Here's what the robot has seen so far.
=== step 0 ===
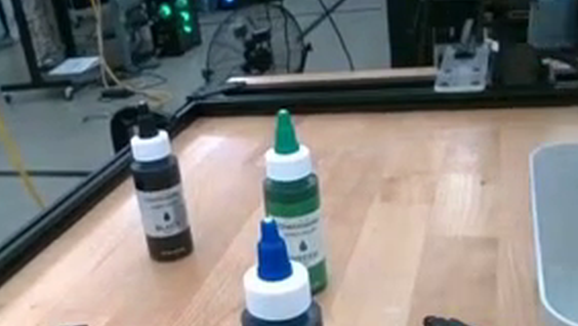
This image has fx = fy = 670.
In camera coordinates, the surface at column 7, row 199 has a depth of 2.77 m.
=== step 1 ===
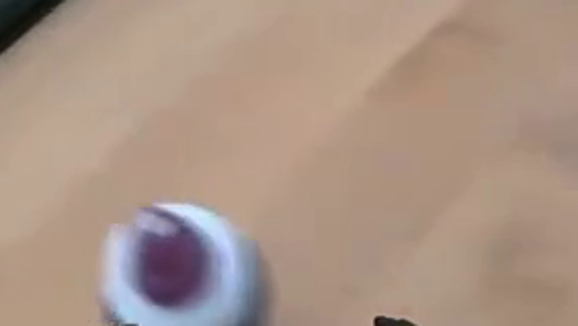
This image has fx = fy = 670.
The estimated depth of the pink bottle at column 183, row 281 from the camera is 0.13 m.
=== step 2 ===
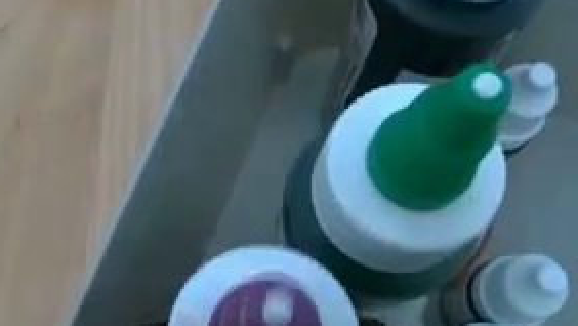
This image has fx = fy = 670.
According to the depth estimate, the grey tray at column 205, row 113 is 0.15 m from the camera.
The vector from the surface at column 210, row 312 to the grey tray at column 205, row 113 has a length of 0.08 m.
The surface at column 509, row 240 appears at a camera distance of 0.20 m.
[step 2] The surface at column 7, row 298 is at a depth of 0.19 m.
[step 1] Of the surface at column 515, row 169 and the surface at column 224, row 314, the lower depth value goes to the surface at column 224, row 314.
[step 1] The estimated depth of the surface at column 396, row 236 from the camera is 0.23 m.
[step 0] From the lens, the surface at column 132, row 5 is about 4.20 m away.
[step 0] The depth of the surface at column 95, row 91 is 4.10 m.
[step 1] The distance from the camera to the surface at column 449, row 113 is 0.25 m.
